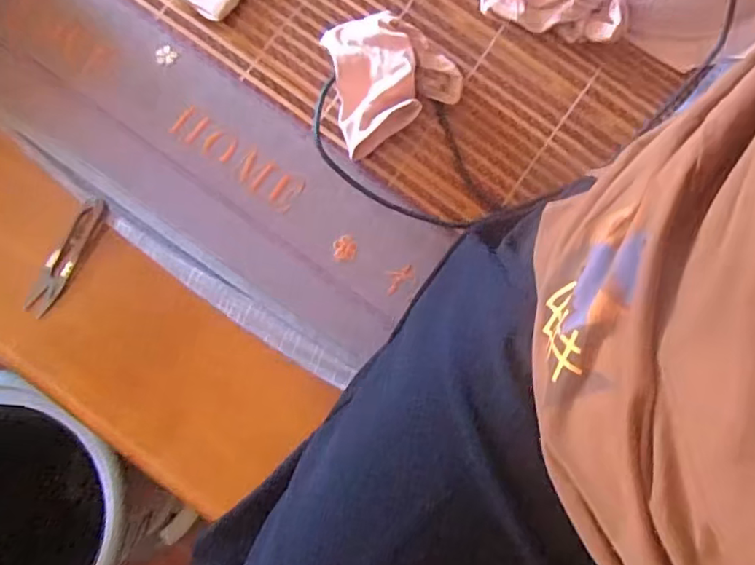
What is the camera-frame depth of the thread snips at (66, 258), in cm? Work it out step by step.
Edges: (100, 198), (33, 315)
Real size across the line of sight ≈ 11.2 cm
Size in the image = √((100 − 33)² + (315 − 198)²) = 135 px
Focal length ≈ 580 px
Depth = focal length × real size ÷ size in the image = 580 × 11.2 ÷ 135 = 48.1 cm
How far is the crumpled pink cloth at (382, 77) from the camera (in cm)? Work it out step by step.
Edges: (343, 138), (459, 69)
Real size across the line of sight ≈ 11.5 cm
Size in the image = √((459 − 343)² + (138 − 69)²) = 135 px
Depth = focal length × real size ÷ size in the image = 580 × 11.5 ÷ 135 = 49.4 cm
